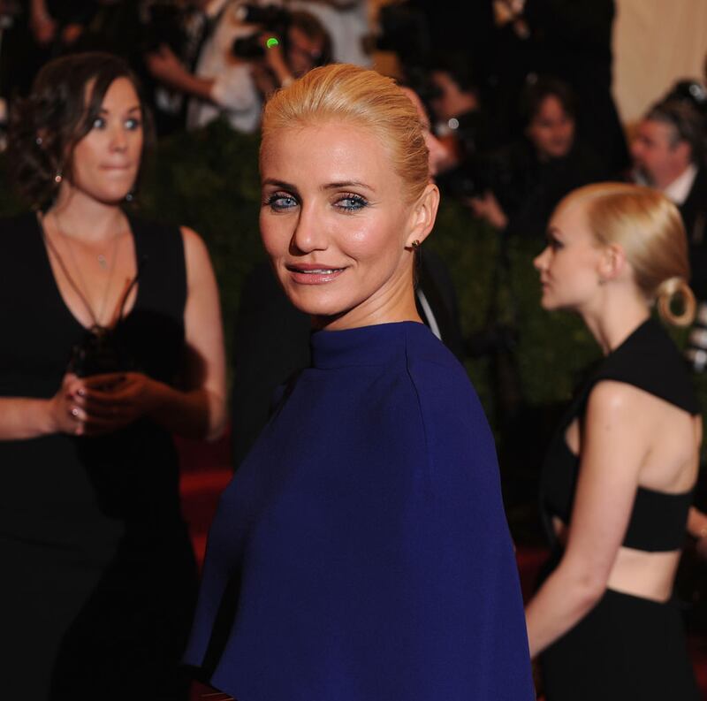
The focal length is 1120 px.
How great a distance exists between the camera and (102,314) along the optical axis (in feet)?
9.27

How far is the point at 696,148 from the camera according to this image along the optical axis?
5.91 m

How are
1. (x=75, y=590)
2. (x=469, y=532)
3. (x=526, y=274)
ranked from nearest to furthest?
(x=469, y=532), (x=75, y=590), (x=526, y=274)

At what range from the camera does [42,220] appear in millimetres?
2902

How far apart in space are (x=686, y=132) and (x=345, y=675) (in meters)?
5.08

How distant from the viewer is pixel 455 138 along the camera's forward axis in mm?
5660

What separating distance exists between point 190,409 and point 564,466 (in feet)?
3.08

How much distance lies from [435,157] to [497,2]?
604 centimetres

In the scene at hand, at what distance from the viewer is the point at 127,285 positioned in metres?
2.87

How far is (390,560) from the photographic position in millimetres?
1395

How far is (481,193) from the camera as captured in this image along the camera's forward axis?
18.3ft

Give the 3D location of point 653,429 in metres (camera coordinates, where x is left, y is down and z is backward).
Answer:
(-0.69, 0.18, -2.59)

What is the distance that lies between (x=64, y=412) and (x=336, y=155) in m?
1.27

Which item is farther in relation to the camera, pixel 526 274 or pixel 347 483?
pixel 526 274

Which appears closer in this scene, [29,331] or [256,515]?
[256,515]

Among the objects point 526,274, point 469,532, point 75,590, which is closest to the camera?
point 469,532

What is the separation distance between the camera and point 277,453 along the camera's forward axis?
161cm

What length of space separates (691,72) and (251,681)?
775 cm

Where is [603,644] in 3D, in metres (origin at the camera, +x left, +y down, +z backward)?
(-0.61, 0.71, -2.71)

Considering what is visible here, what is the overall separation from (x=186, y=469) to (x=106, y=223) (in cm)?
257

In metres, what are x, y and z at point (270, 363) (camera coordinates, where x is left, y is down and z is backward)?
(0.16, 0.03, -2.23)

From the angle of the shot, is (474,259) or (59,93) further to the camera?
(474,259)

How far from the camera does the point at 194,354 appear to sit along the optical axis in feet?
9.67
